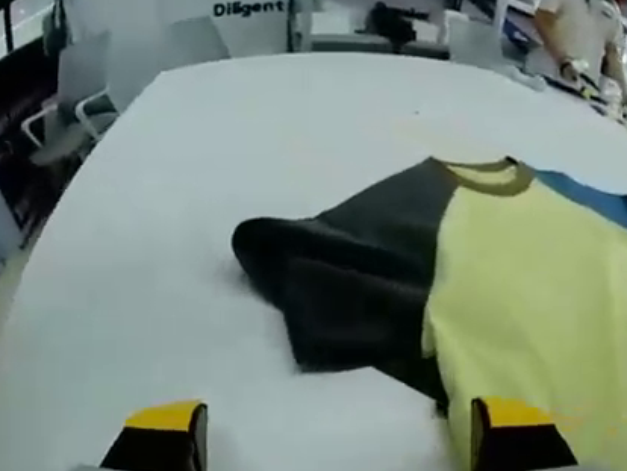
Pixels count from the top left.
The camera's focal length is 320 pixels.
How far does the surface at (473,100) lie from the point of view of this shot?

22.1 inches

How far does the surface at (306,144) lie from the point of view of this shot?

13.8 inches

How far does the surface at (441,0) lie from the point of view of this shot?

85.9 inches

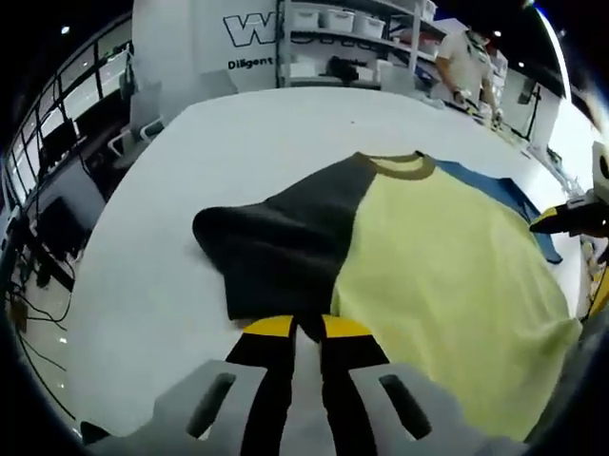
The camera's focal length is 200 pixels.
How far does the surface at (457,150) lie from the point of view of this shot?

13.8 inches

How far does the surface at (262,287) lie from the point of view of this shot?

5.1 inches

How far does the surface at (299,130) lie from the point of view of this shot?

13.5 inches

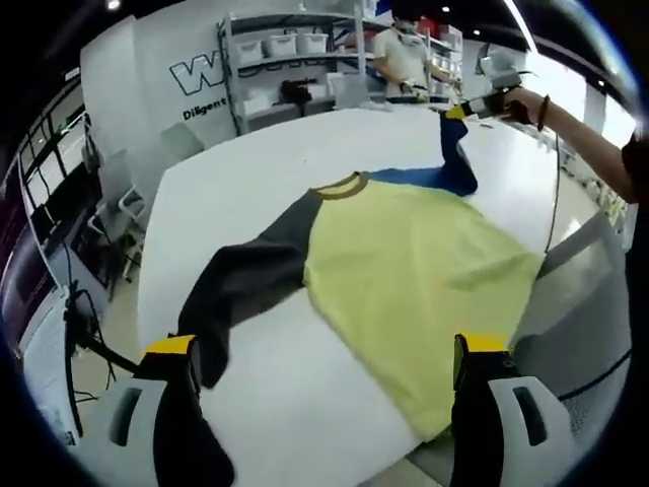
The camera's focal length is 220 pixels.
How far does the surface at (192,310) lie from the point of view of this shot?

9.4 inches

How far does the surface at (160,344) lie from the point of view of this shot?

3.0 inches

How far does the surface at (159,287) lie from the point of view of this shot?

11.3 inches

